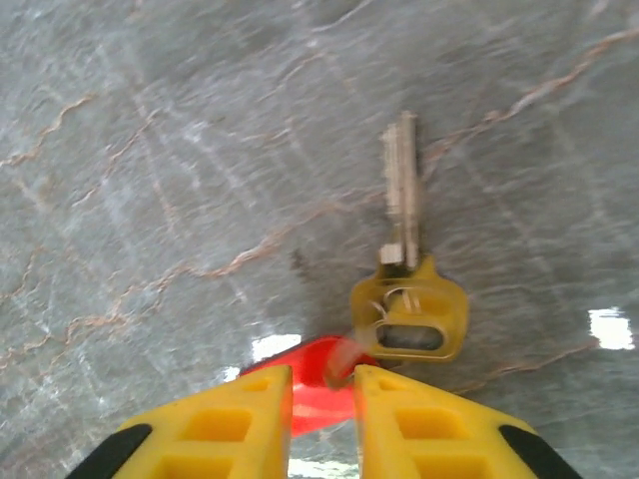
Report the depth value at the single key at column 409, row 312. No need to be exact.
3 inches
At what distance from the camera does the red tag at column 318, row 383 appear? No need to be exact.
4 inches
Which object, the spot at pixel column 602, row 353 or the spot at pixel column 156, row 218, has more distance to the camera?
the spot at pixel column 156, row 218
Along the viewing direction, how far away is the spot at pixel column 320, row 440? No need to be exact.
4 inches
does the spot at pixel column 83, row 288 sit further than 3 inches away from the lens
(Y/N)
Y
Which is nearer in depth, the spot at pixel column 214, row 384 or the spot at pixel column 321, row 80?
the spot at pixel column 321, row 80
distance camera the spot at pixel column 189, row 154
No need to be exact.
4 inches
